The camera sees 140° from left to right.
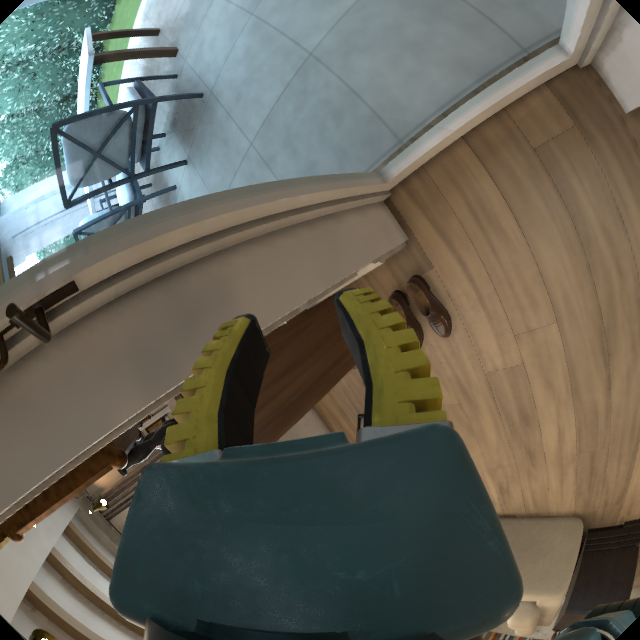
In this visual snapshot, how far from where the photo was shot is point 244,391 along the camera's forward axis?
0.350 feet

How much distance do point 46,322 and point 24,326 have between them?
0.285ft

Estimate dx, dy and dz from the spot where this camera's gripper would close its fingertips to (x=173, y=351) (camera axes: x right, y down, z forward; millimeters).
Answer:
(-231, 47, 246)

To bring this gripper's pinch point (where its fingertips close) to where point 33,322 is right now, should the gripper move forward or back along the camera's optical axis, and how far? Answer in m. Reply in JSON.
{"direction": "forward", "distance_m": 0.021}

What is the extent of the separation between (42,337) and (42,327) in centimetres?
1.2

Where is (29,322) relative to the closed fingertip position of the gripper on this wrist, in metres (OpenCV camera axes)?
(-0.293, -0.002, 0.012)

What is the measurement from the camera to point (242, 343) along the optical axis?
0.381 feet

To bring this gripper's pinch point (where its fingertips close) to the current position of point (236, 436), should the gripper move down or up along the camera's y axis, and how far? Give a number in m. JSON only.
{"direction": "down", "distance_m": 0.035}

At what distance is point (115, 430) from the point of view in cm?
34.6

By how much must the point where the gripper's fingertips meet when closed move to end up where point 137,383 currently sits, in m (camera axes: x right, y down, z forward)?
(-0.276, 0.095, 0.195)

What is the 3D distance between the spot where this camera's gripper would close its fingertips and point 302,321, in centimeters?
102.6

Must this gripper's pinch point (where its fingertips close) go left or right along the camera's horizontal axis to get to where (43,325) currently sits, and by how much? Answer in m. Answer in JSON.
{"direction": "left", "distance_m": 0.348}

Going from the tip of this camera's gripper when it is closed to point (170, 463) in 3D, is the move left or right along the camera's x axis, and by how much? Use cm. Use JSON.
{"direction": "left", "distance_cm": 2.7}

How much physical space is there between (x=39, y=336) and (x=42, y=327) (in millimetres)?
13

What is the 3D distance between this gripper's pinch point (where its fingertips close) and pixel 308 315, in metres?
1.05

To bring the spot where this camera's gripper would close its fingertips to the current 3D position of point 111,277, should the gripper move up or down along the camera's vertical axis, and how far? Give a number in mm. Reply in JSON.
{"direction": "up", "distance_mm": 70}

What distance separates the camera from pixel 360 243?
75.0cm

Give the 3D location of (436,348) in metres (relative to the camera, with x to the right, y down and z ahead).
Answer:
(0.517, 0.127, 1.084)

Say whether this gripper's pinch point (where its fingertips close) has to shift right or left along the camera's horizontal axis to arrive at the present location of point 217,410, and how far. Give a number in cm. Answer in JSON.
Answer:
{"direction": "left", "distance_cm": 2.4}

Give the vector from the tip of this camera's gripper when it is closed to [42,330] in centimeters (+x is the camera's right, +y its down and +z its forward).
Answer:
(-31.5, 0.7, 4.4)
